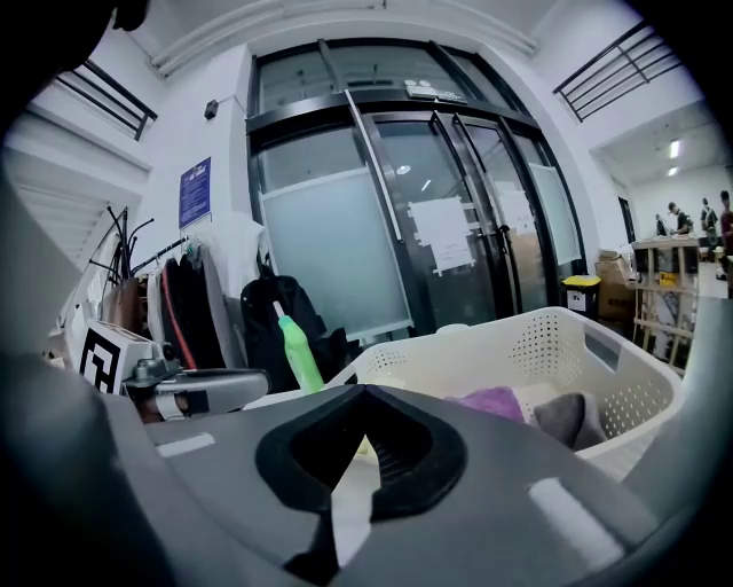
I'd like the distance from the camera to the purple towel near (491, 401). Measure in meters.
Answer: 0.189 metres
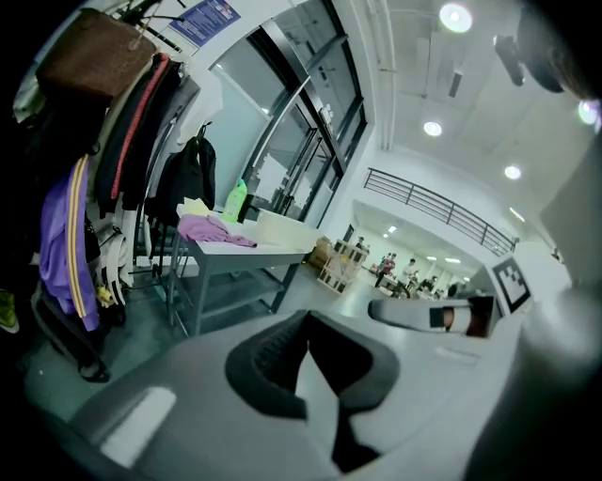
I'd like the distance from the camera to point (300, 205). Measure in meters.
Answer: 2.769 metres
